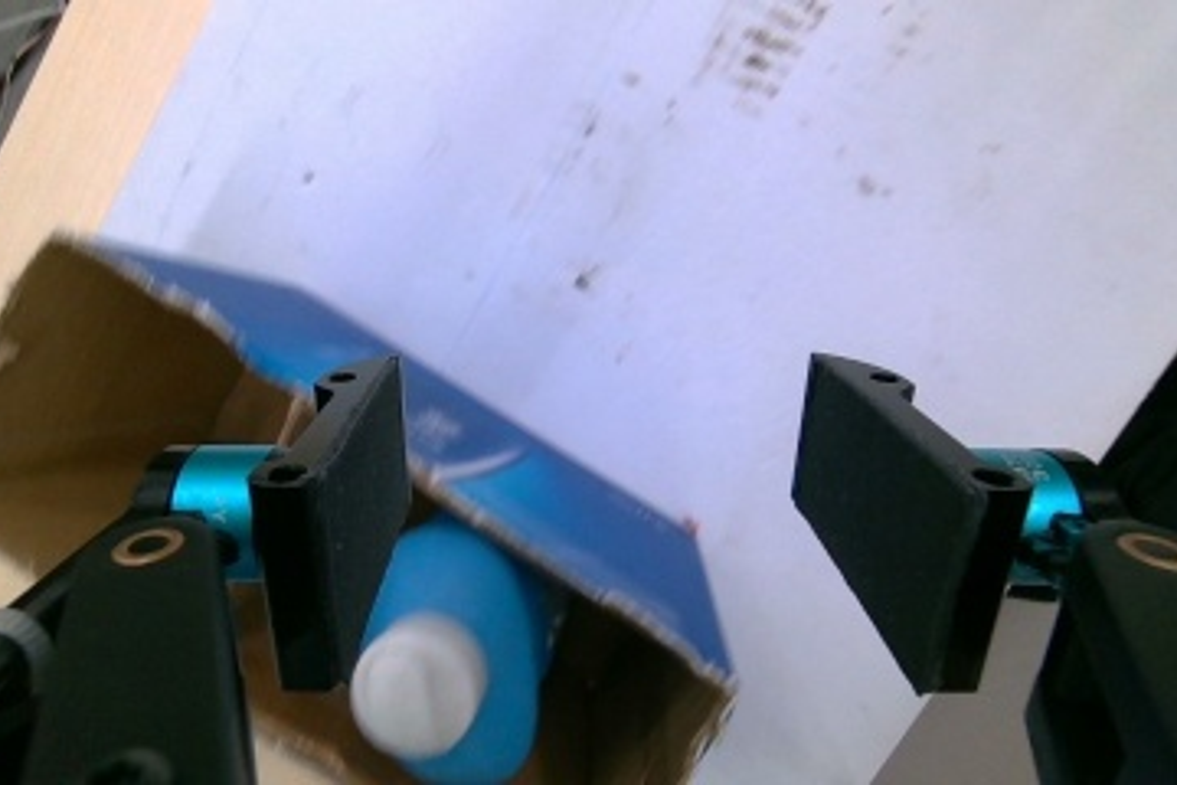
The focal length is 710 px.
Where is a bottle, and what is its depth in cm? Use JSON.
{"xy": [469, 610], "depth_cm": 19.5}
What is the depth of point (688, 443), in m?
0.358
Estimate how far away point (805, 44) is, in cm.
33.9
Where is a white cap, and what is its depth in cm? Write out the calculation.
Pixel: (420, 678)
Edge pixels: (369, 739), (473, 635)
Apparent size = sqrt((473 - 369)^2 + (739 - 635)^2) = 147 px
Actual size ≈ 3.7 cm
Depth = focal length * actual size / apparent size = 710 * 3.7 / 147 = 17.9 cm
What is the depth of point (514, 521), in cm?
20.1
